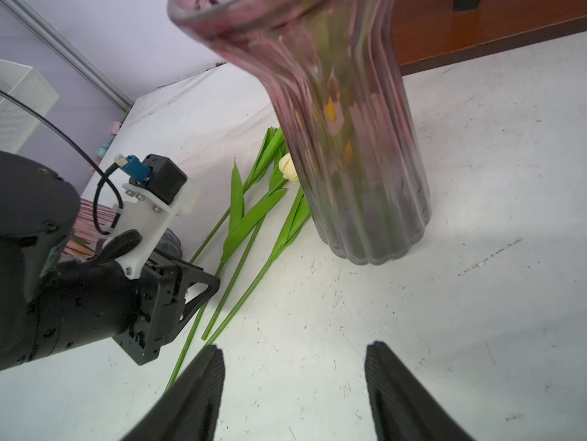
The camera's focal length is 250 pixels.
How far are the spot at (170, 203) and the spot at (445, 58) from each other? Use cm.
34.1 centimetres
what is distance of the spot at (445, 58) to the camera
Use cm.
29.1 centimetres
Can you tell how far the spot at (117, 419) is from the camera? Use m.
0.278 metres
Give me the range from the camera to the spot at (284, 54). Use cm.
8.1 centimetres
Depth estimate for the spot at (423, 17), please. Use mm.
325 millimetres
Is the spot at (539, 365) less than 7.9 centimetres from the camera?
no
